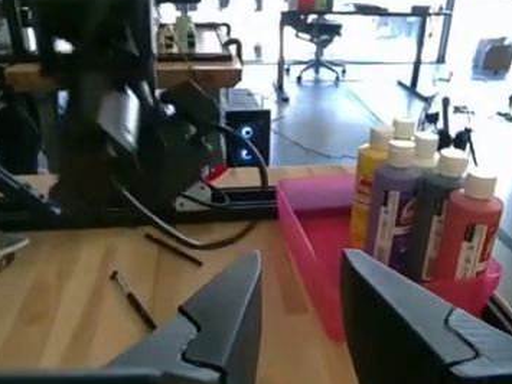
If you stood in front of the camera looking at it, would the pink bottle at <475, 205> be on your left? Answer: yes
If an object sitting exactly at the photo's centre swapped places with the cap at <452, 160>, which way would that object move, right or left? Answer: right
